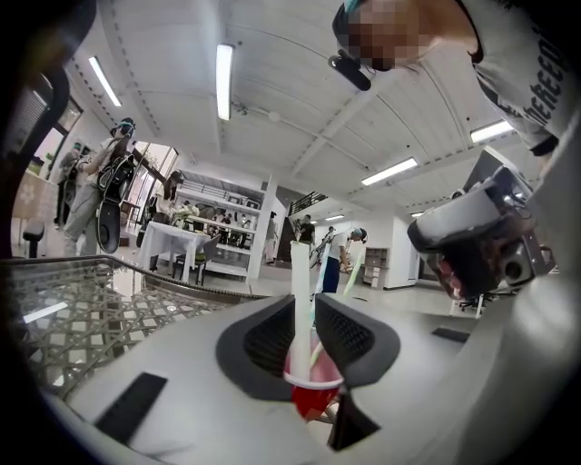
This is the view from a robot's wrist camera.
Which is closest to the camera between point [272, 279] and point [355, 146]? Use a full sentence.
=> Comparing how far point [272, 279] and point [355, 146] are from the camera, the nearer is point [355, 146].
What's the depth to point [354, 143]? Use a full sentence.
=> The camera sees point [354, 143] at a depth of 6.7 ft.
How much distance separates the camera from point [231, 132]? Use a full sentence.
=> The range from the camera to point [231, 132] is 6.9 ft.
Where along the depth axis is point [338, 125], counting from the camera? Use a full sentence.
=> Seen from the camera, point [338, 125] lies at a depth of 5.3 ft.
